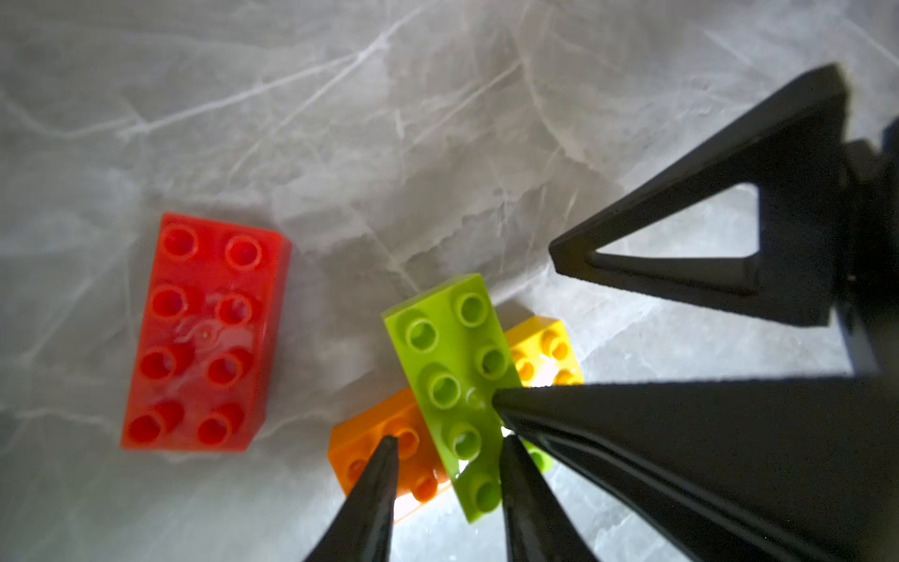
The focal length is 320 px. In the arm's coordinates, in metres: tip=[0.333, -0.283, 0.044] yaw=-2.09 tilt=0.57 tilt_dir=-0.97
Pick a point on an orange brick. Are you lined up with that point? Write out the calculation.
Orange brick: pixel (350, 448)
Going straight down, the gripper lands at: (447, 456)
Error right in the image ~ -0.029 m
Error up in the image ~ -0.002 m
Image right, in the arm's axes = (cos(yaw), sin(yaw)) = (cos(-2.09), sin(-2.09)) = (-0.496, -0.868)
Image up, in the arm's axes = (-sin(yaw), cos(yaw)) = (0.868, -0.496)
Move = error right * image right + error up * image up = -0.029 * (-0.496, -0.868) + (-0.002) * (0.868, -0.496) = (0.013, 0.026) m
Target = tip + move = (0.333, -0.283) + (0.013, 0.026) = (0.346, -0.257) m
Length of the move = sqrt(0.013**2 + 0.026**2) = 0.029 m
Lined up (within 0.02 m)? 0.029 >= 0.02, so no
